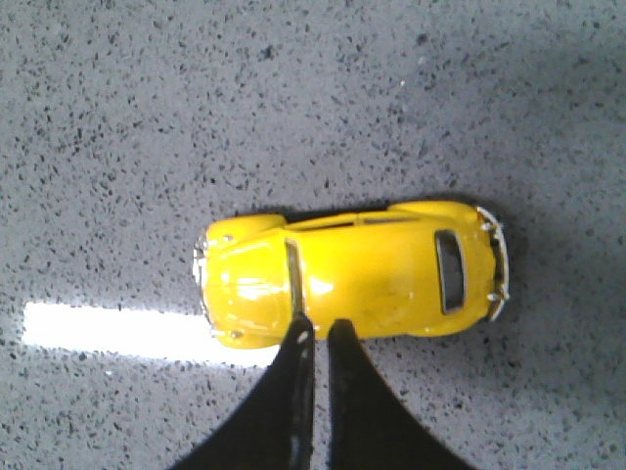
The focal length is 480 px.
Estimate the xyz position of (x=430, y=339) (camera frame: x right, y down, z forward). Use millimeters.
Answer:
(44, 44, 184)

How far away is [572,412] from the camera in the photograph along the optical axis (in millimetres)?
179

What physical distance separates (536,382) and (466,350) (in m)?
0.028

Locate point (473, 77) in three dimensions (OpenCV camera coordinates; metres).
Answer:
(0.060, -0.056, 0.184)

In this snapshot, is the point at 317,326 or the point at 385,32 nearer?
the point at 317,326

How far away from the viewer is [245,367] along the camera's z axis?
0.189 m

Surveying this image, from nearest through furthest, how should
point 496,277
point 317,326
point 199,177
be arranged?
1. point 317,326
2. point 496,277
3. point 199,177

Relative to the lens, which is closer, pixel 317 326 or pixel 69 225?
pixel 317 326

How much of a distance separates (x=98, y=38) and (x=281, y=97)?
0.260 ft

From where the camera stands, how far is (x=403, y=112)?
186mm

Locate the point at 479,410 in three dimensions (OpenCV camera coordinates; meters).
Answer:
(0.061, 0.070, 0.181)

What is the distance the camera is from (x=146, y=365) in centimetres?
19.2

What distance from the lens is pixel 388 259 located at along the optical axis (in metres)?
0.150

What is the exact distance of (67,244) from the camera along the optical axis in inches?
7.71

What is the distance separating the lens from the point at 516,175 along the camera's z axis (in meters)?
0.182

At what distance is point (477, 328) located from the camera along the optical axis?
0.182m

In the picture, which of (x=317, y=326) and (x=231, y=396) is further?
(x=231, y=396)

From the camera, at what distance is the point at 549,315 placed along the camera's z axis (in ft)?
0.591

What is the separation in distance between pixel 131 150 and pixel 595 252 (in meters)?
0.183

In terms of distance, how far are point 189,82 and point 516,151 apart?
0.131m

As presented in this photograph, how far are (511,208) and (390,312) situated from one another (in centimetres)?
6.9

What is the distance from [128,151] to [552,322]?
0.177 m

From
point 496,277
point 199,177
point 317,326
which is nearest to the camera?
point 317,326
